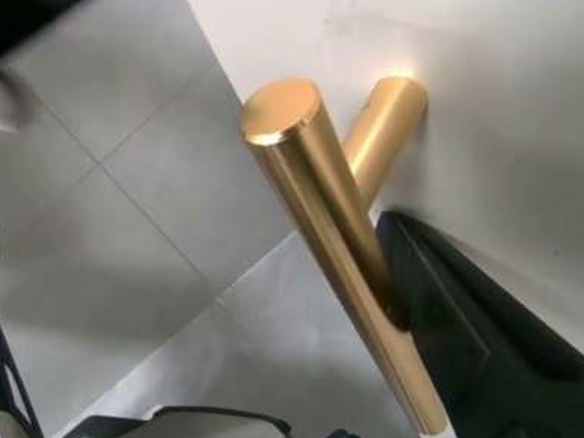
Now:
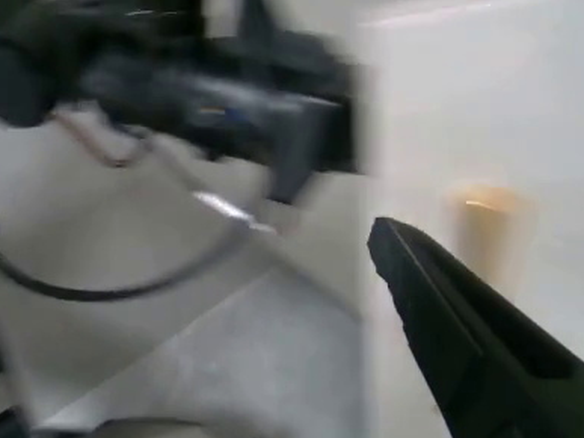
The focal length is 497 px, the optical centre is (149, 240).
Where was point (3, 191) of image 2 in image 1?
out of view
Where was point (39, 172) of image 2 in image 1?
[31, 154]
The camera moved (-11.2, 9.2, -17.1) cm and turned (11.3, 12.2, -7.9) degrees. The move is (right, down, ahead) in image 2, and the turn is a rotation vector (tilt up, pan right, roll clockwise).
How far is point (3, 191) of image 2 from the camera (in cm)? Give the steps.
Same point in image 1: out of view, so can't triangulate
Depth by eye ≈ 80.1 cm
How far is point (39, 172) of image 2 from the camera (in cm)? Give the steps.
Same point in image 1: (31, 154)
Lens distortion: small
With the camera's turn undone = (31, 154) rotated by (-11.3, -12.2, 7.9) degrees = (-78, 226)
Shift in x = -78 − 39 = -117 px
Pixels from centre = -78 − 149 = -227 px
Depth = (focal length × move right − pixels from centre × move ahead) / shift = (497 × (-11.2) − (-227) × (-17.1)) / (-117) = (-5566.4 − 3881.7) / (-117) = -9448.1 / (-117) = 80.8 cm
